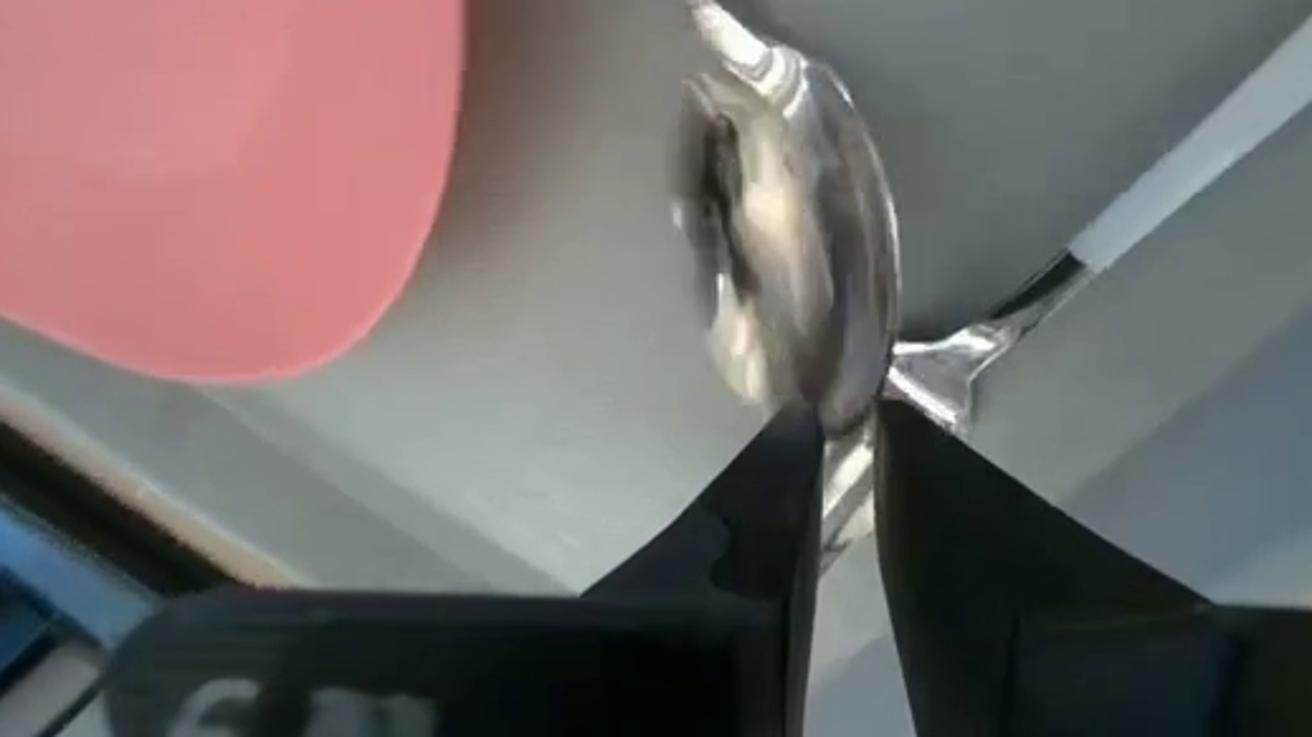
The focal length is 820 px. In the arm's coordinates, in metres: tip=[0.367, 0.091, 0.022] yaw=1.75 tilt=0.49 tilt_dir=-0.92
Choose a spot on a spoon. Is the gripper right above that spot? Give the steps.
Spoon: pixel (786, 234)
Spot straight below the gripper: (887, 363)
Gap right in the picture ≈ -0.016 m
Gap up in the picture ≈ 0.020 m
Picture right, in the arm's axes = (cos(yaw), sin(yaw)) = (cos(1.75), sin(1.75)) = (-0.178, 0.984)
Picture up, in the arm's axes = (-sin(yaw), cos(yaw)) = (-0.984, -0.178)
Move = gap right × picture right + gap up × picture up = -0.016 × (-0.178, 0.984) + 0.020 × (-0.984, -0.178) = (-0.017, -0.019) m
Goal = tip + move = (0.367, 0.091) + (-0.017, -0.019) = (0.350, 0.072) m
Length of the move = √((-0.017)² + (-0.019)²) = 0.025 m
Lined up (within 0.02 m)? 0.025 ≥ 0.02, so no
